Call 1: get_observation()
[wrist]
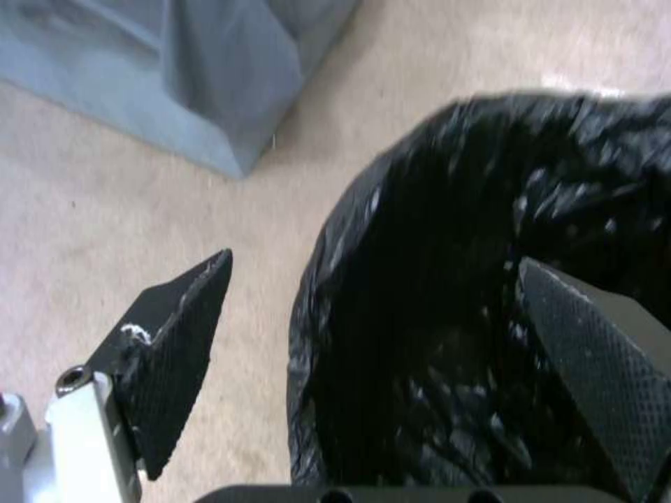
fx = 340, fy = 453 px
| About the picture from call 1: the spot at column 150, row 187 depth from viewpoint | 60.4 cm |
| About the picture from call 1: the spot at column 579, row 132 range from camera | 20.4 cm |
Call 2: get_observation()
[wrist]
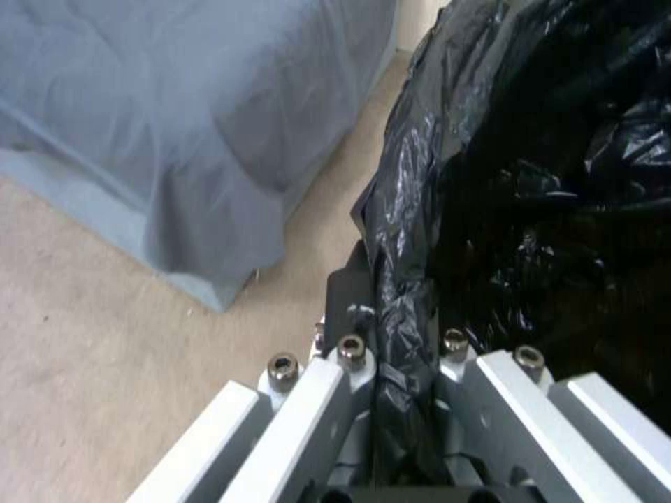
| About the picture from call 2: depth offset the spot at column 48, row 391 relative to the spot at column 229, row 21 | 7.2 cm |
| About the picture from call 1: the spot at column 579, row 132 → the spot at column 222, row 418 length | 40.4 cm |
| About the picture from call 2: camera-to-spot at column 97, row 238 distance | 68.0 cm |
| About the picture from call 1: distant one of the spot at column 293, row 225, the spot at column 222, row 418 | The spot at column 293, row 225 |
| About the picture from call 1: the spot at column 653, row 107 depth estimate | 18.7 cm |
